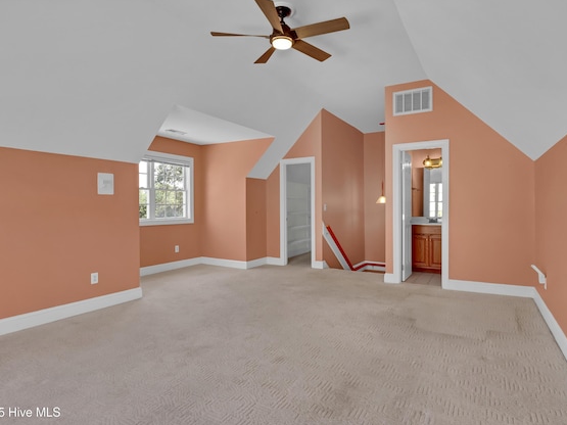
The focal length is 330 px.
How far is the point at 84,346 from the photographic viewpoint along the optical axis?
2953mm

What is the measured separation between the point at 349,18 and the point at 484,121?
2320 millimetres

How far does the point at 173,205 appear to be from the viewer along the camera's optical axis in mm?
6617

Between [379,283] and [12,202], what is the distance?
15.2 feet

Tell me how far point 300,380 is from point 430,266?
465 cm

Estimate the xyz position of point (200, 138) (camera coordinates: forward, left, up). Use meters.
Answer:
(6.28, 1.54, 1.39)

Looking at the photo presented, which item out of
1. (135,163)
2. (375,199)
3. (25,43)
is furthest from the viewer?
(375,199)

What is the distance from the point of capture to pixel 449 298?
13.8ft

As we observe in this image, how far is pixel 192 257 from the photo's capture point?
6875mm

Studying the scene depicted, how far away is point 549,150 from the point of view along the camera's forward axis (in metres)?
3.29

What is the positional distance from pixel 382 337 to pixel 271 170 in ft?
14.5

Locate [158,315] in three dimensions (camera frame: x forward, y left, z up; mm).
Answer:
(3778, 1397, -1156)

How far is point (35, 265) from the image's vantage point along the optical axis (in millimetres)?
3512

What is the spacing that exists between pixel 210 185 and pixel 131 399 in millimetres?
5133

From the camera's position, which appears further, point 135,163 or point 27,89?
point 135,163

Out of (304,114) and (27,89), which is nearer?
(27,89)

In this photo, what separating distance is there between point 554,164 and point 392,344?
7.50 feet

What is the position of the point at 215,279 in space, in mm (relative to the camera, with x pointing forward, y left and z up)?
(5552, 1130, -1113)

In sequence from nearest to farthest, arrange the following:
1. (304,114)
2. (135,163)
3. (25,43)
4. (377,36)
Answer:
(25,43) < (377,36) < (135,163) < (304,114)

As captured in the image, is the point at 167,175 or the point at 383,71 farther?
the point at 167,175

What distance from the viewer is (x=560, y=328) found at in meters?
2.77

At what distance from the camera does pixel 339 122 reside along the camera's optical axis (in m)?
6.96

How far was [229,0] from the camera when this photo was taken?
10.3ft
